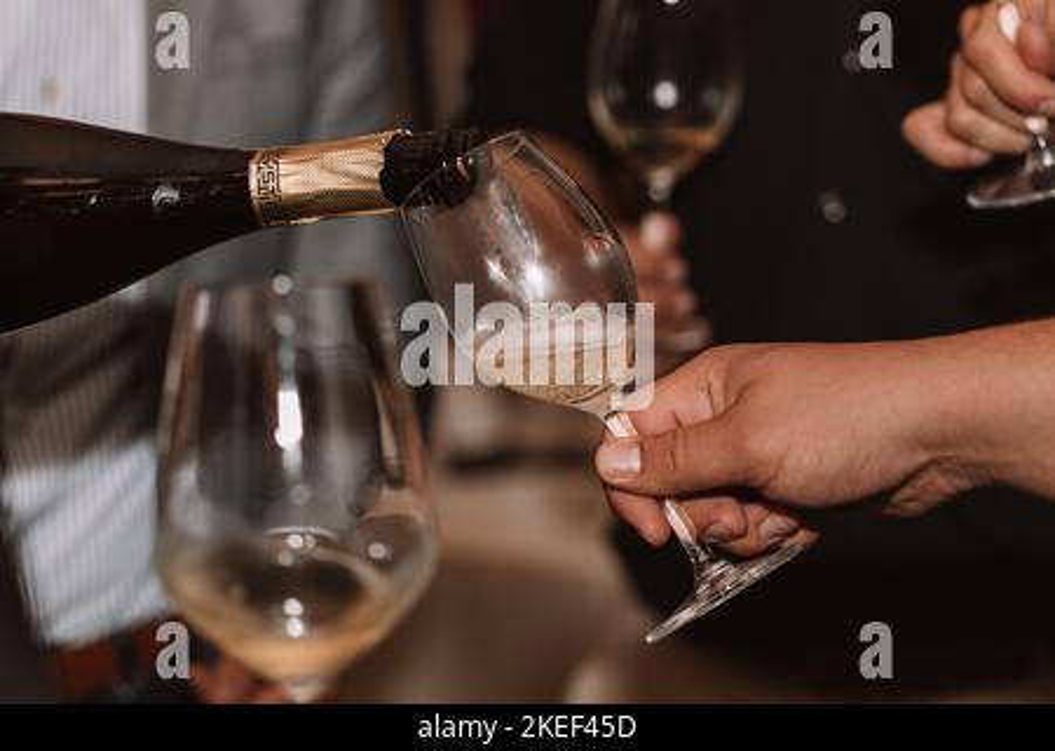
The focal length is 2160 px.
1. depth from camera for the glass base seen at (723,587)
Reply in plain English.
The glass base seen at (723,587) sits about 780 millimetres away.
2. how big is the glass stem seen at (669,505) lengthwise
Reply in plain English.
Somewhere around 69 millimetres.
3. Need to know how long the wine glass rim seen at (277,285) is before moving on. Reply in plain English.
It comes to about 76 millimetres.
